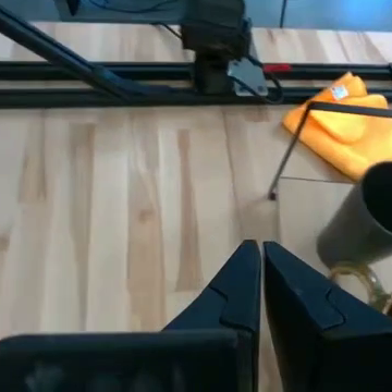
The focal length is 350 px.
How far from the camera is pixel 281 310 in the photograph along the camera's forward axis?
0.08 m

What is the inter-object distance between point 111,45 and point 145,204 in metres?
0.30

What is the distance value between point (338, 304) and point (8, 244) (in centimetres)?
44.4

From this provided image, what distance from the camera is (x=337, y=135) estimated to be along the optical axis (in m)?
0.51

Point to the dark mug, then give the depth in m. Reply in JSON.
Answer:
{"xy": [383, 213], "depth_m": 0.337}

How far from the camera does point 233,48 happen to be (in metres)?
0.46

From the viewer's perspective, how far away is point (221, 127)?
0.53m

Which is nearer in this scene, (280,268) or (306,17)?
(280,268)

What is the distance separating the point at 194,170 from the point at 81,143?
6.31 inches

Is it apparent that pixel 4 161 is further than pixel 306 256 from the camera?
Yes

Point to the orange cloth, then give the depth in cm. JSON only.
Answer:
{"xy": [362, 129], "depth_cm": 51.7}

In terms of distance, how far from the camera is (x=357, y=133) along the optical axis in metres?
0.52

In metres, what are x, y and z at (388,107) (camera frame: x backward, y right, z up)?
(-0.568, 0.326, 0.151)

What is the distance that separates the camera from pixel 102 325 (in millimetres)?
395

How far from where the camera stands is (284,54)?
614 mm

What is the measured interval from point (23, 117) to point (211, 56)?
0.28 m

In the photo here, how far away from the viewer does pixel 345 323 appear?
5.9 centimetres

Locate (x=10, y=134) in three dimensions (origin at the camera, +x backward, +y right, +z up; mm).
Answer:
(-509, -250, 83)

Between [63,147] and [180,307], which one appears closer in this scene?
[180,307]
